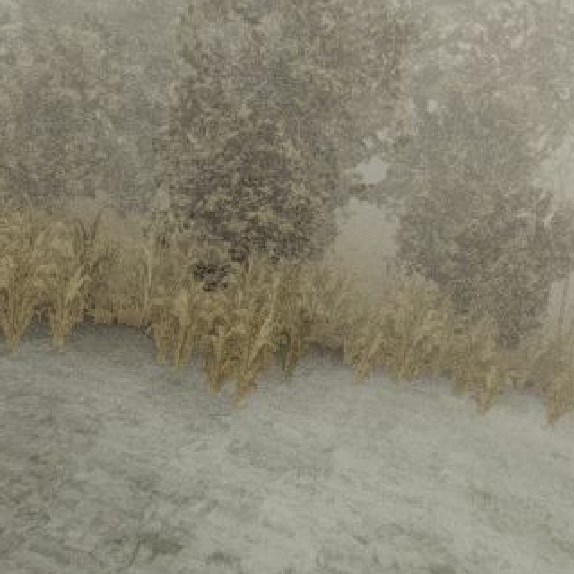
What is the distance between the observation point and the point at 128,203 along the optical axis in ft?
59.5

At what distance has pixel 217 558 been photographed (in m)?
5.62

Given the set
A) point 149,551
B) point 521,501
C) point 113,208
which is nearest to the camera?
point 149,551

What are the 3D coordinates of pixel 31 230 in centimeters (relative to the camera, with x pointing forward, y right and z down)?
(917, -386, -80)

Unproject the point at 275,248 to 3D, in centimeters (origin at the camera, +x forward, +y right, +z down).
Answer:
(1223, -20, -75)

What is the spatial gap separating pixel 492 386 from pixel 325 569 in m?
5.98

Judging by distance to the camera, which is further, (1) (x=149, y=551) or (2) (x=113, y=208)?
(2) (x=113, y=208)

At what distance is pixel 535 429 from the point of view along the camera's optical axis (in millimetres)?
11142

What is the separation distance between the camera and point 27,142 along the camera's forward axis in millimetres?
14975

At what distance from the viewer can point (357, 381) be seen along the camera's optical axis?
10.7 m

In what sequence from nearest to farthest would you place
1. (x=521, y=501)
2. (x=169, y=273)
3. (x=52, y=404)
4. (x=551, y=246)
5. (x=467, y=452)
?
(x=52, y=404) → (x=521, y=501) → (x=467, y=452) → (x=169, y=273) → (x=551, y=246)

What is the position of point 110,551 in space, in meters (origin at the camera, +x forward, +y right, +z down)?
(5.38, -1.67, 2.54)

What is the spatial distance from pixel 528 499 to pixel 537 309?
20.2 ft

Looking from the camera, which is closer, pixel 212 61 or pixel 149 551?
pixel 149 551

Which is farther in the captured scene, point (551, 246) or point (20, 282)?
point (551, 246)

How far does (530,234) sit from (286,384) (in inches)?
287

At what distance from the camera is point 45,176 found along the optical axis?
14473mm

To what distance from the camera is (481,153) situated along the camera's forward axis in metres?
14.9

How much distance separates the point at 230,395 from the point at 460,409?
4.84m

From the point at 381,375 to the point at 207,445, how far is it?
516 cm

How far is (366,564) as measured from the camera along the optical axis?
6080mm

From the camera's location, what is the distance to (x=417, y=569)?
20.3 feet

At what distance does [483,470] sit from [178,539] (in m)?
5.34
